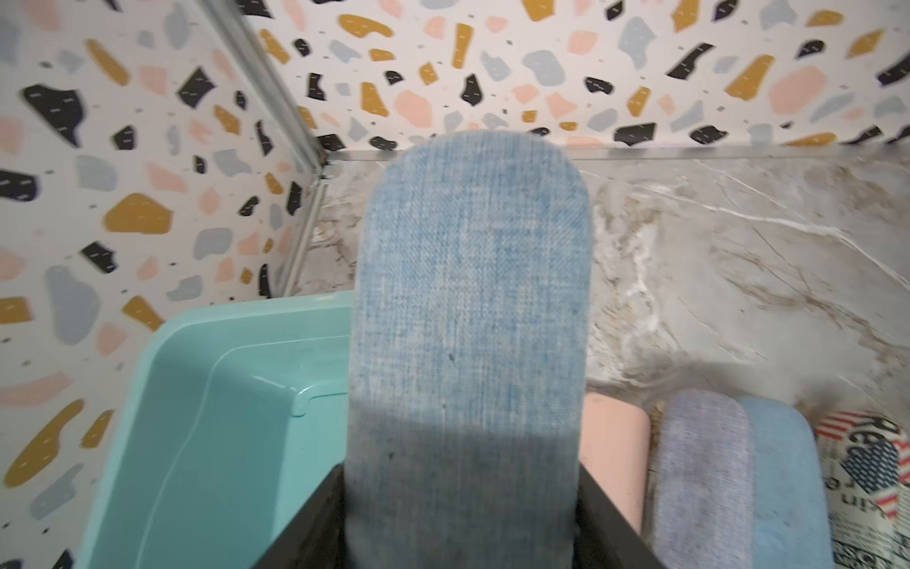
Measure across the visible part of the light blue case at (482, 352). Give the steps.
True span ≈ 5.4 cm
Edge pixels: (351, 346), (585, 358)
Span in the image = sqrt((585 - 351)^2 + (358 - 346)^2) = 234 px
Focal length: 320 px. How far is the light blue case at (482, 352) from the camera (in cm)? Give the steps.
Depth = focal length * true span / span in the image = 320 * 5.4 / 234 = 7.4 cm
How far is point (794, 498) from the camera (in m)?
0.243
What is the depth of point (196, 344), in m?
0.264
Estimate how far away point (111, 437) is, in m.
0.311
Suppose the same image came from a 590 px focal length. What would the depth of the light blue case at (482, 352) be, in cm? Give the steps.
Depth = focal length * true span / span in the image = 590 * 5.4 / 234 = 13.6 cm
